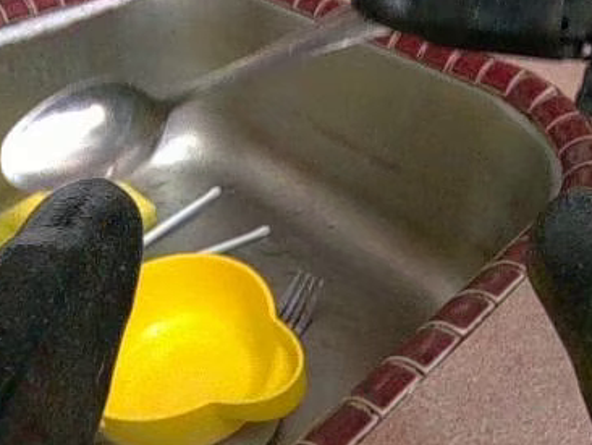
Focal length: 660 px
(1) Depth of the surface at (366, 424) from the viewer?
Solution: 0.179 meters
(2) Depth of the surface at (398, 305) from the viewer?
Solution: 0.408 meters
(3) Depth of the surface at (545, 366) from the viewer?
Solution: 0.195 meters
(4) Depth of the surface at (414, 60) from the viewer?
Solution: 0.363 meters
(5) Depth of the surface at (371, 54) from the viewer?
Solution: 0.381 meters
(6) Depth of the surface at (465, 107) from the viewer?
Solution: 0.352 meters
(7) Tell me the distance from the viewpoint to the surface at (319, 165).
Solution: 0.456 meters
